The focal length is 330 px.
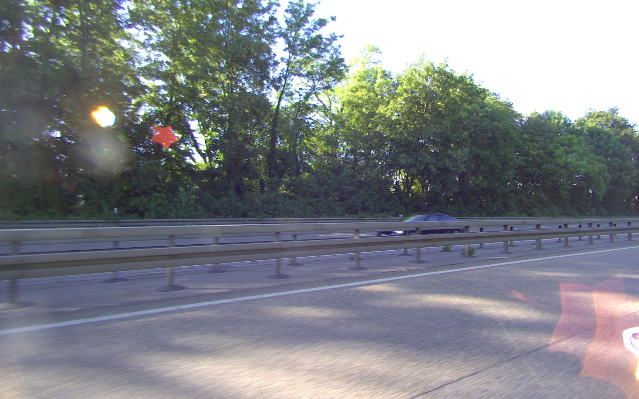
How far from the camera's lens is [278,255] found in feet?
20.6

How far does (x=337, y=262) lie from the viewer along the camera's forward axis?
8519 mm

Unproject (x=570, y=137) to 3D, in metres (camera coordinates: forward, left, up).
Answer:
(39.55, -29.96, 7.49)

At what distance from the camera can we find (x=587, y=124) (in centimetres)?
4674

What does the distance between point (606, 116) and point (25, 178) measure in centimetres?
6593

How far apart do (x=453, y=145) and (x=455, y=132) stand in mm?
1850

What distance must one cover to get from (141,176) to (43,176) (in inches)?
182

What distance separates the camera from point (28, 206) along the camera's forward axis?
56.8ft

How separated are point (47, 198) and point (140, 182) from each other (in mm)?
4665

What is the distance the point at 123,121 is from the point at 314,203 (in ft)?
44.9

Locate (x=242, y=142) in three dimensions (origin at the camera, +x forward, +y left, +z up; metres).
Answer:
(22.65, 5.52, 3.95)

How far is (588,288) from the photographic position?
5.87 metres

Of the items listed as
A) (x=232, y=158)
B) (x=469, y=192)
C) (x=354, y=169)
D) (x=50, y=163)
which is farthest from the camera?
(x=469, y=192)

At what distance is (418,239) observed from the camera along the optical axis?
327 inches

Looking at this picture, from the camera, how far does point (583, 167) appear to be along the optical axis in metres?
37.9

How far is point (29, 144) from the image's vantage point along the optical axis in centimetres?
1541

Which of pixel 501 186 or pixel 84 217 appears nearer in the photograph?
pixel 84 217

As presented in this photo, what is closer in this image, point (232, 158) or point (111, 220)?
point (111, 220)

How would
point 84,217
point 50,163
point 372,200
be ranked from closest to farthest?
point 84,217 → point 50,163 → point 372,200

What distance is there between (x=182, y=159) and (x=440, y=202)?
958 inches

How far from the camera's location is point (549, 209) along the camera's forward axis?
3841 cm

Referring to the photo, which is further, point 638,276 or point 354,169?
point 354,169

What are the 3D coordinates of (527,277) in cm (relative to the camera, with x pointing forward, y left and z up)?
(658, -412, -146)
